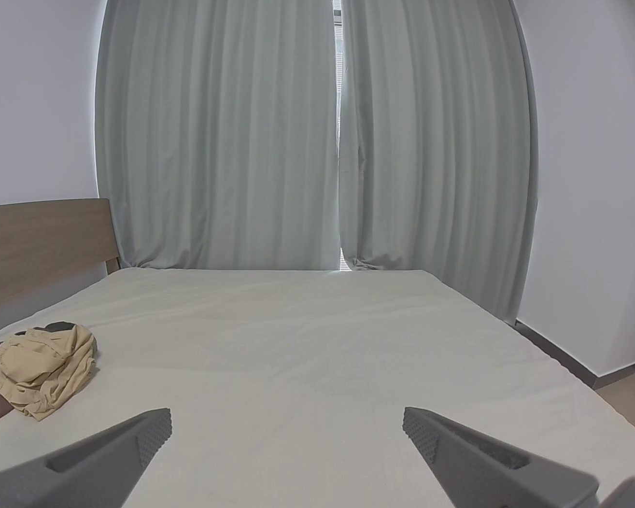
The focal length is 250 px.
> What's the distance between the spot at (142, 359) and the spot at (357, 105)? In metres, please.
about 1.505 m
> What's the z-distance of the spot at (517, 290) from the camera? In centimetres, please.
about 154.0 cm
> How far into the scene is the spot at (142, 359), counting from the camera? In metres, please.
about 0.511 m
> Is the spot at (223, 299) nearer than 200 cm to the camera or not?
yes
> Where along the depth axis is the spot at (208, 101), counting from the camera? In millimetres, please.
about 1265 mm
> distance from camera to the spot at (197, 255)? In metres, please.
about 1.444 m
